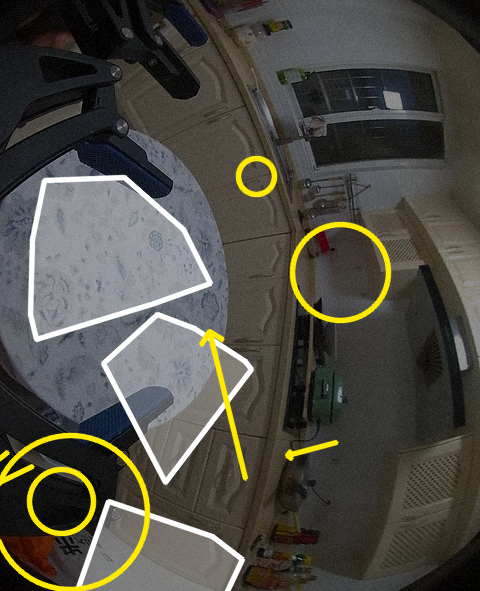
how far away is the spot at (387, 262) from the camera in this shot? 1.238 metres.
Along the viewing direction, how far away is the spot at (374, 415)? 0.948 metres.
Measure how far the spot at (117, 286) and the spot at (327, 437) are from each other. 1.253 metres.
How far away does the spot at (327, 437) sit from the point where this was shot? 0.985 metres.
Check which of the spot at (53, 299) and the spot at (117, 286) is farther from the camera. The spot at (117, 286).
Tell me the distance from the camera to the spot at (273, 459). 0.623 metres.
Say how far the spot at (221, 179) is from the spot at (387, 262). 1.153 metres.
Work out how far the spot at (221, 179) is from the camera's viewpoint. 1.198 metres.
